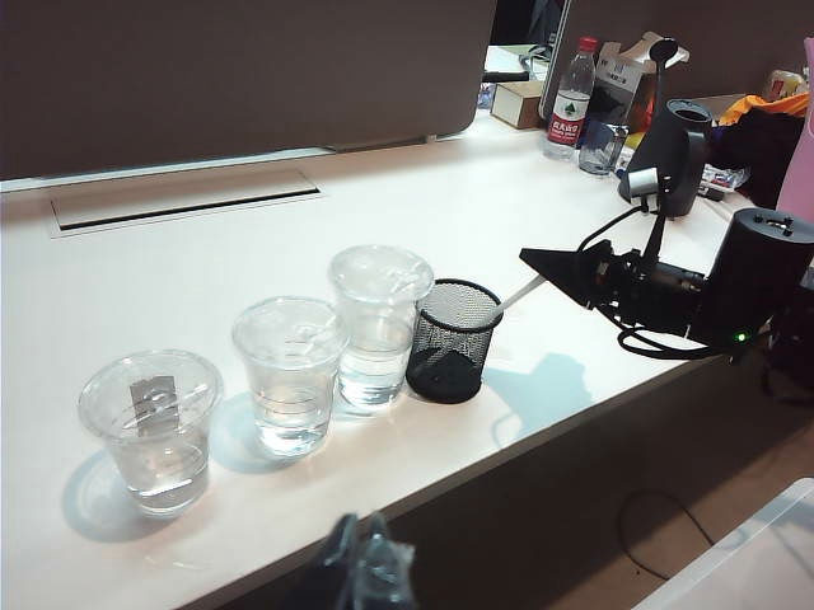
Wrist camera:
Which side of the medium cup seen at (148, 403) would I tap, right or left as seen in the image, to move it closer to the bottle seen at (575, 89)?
Left.
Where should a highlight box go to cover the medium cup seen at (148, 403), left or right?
Left.
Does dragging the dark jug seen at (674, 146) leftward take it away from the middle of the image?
No.
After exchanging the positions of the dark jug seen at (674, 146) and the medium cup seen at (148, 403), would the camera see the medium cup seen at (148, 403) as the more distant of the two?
Yes.
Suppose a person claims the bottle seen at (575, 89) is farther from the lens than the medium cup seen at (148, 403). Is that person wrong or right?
Right.
